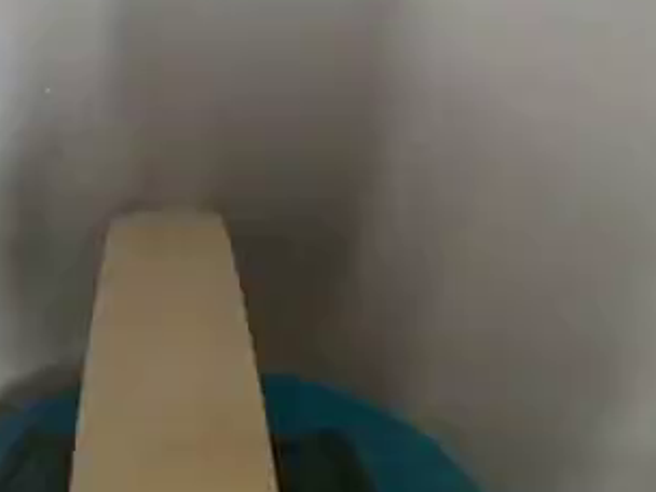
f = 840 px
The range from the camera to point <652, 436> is 309 mm.
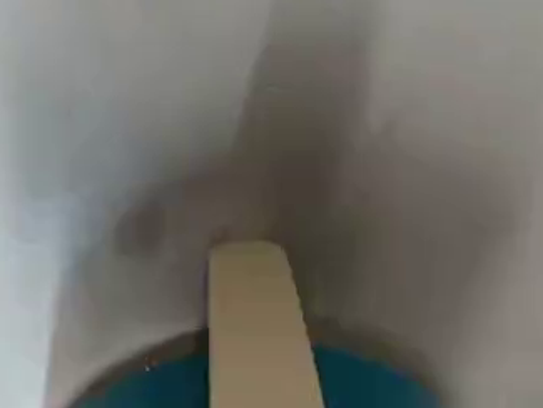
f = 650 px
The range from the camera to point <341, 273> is 283 mm.
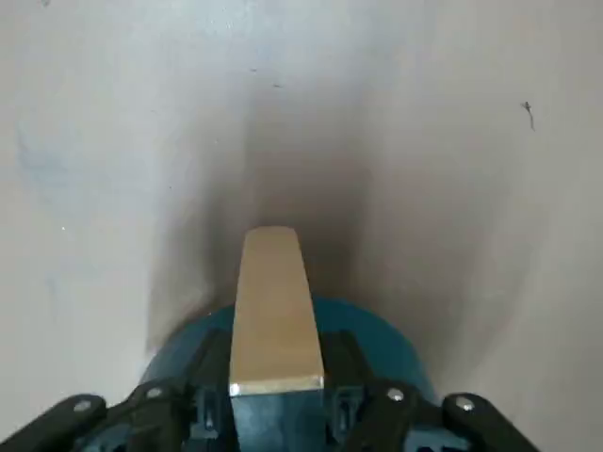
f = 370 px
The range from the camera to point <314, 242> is 254 mm.
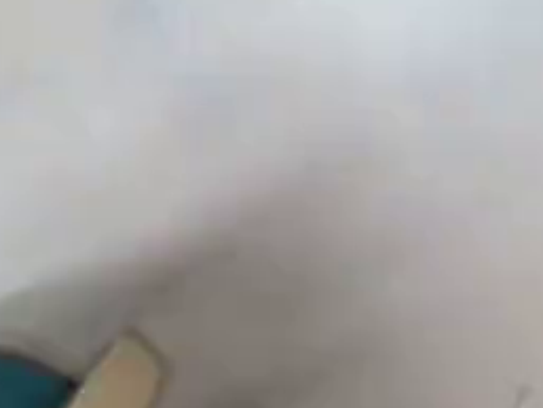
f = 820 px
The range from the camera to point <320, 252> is 463 mm.
